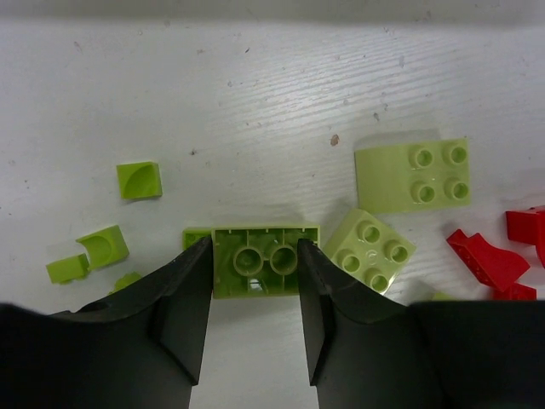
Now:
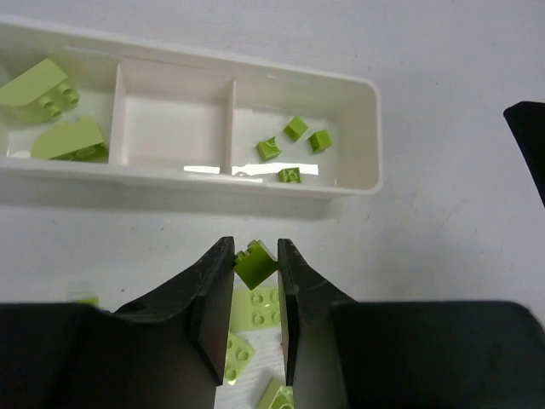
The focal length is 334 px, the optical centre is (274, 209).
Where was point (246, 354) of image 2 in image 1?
[401, 250]
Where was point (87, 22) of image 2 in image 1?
out of view
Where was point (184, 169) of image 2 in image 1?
out of view
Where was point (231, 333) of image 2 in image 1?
[372, 217]
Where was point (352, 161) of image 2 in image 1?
out of view
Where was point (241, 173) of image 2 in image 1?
out of view
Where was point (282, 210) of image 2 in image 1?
[450, 13]
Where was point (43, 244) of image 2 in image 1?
[69, 79]
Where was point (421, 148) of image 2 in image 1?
out of view
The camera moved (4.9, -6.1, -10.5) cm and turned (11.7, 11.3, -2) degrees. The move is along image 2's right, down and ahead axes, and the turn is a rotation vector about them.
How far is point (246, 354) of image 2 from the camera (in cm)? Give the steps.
In image 1: (401, 250)
Lens distortion: small
Corrected for the turn = (401, 250) rotated by (-11.7, -11.3, 2) degrees = (331, 321)
Parallax in x = 331 − 246 = 85 px
Pixels from centre = 331 − 274 = 57 px
Depth = (focal length × move right − pixels from centre × move ahead) / parallax = (334 × 4.9 − 57 × (-10.5)) / 85 = (1636.6 − (-598.5)) / 85 = 2235.1 / 85 = 26.3 cm
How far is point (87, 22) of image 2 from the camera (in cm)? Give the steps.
In image 1: out of view, so can't triangulate
Depth by eye ≈ 27.8 cm
